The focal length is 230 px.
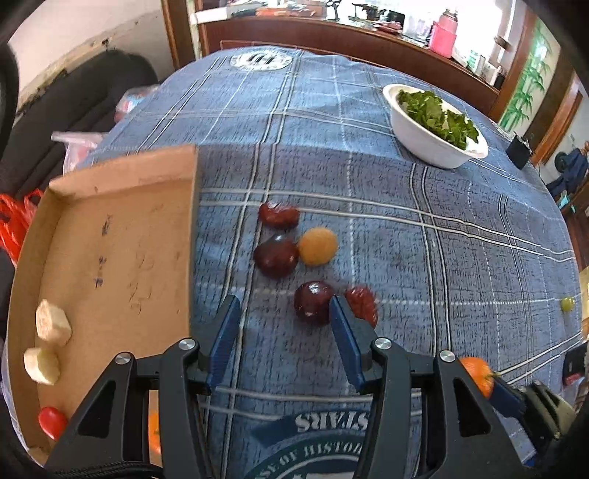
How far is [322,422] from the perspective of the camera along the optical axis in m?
0.106

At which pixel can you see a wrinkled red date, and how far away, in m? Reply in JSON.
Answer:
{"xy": [363, 306], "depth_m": 0.129}

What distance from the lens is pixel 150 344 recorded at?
122mm

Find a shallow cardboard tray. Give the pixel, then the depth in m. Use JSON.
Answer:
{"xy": [122, 239], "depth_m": 0.159}

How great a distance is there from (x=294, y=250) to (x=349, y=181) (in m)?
0.097

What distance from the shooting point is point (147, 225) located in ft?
0.548

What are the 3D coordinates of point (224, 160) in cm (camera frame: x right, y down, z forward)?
(-5.5, -7.6, 19.8)

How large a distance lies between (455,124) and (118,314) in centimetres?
37.5

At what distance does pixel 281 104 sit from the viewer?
10.37 inches

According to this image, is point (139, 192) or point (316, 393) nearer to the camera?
point (316, 393)

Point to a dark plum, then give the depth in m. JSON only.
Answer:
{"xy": [314, 303], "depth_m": 0.129}

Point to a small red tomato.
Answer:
[52,423]

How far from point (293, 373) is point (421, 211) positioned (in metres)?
0.176

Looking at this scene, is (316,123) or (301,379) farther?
(316,123)

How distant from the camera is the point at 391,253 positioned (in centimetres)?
16.3

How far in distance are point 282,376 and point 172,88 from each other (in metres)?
0.435

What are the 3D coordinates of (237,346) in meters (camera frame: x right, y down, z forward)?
(-0.029, 0.066, 0.131)

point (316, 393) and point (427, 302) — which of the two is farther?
point (427, 302)

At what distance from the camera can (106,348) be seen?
0.376 ft

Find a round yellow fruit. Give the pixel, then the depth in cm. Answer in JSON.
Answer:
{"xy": [317, 246], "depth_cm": 14.5}

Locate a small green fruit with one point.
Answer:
[567,304]

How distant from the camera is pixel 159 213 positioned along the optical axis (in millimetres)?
173

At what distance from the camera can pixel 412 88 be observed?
22.1cm
